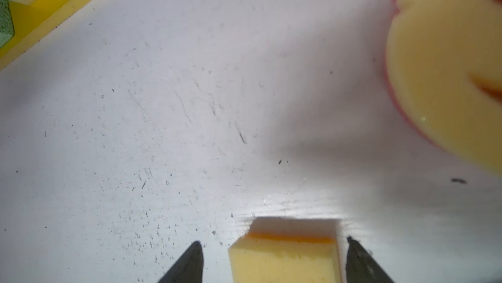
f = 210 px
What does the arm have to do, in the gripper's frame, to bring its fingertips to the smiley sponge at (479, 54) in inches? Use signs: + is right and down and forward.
2.7, -3.1, 0.4
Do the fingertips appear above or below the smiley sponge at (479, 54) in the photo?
below
